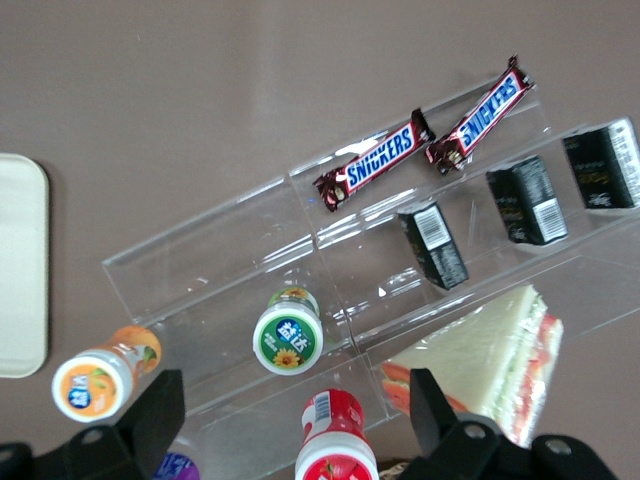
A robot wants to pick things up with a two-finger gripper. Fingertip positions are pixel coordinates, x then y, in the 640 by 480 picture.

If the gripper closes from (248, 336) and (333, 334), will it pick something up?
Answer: Yes

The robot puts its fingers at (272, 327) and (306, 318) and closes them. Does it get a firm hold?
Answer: No

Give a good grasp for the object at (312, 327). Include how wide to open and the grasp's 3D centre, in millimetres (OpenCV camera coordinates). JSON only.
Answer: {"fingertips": [[247, 319], [333, 340]], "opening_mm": 77, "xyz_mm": [-29, 77, 333]}

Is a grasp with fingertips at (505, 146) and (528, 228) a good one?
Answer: No

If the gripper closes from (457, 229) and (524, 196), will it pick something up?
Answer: No

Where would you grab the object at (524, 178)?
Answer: [[489, 221], [558, 193]]

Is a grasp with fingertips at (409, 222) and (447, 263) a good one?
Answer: No

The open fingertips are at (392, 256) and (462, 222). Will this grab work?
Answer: Yes

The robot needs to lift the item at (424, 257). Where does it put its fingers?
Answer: [[403, 255], [453, 230]]

